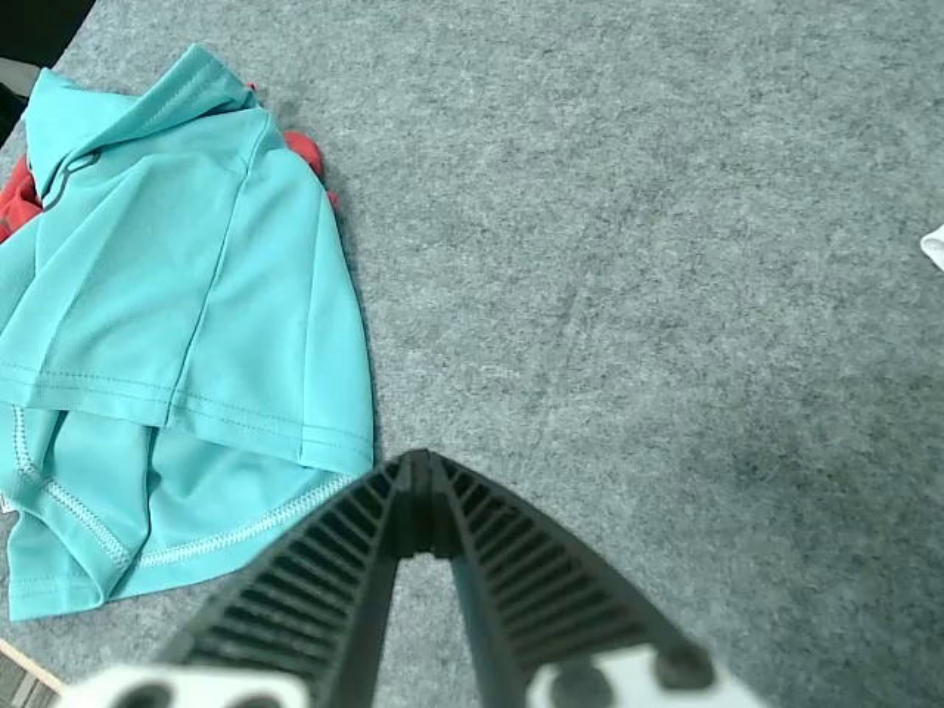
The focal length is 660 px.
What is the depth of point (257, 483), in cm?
29.7
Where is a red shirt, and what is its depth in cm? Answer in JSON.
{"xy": [304, 151], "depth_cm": 34.1}
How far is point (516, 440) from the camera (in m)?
0.278
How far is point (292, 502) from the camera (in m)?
0.287
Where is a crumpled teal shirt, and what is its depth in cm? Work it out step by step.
Location: (176, 326)
Edge pixels: (158, 80), (197, 581)
Size in pixels = sqrt((197 - 158)**2 + (581 - 80)**2) = 503 px
True size ~ 22.5 cm
Distance from the camera = focal length * true size / size in pixels = 660 * 22.5 / 503 = 29.5 cm
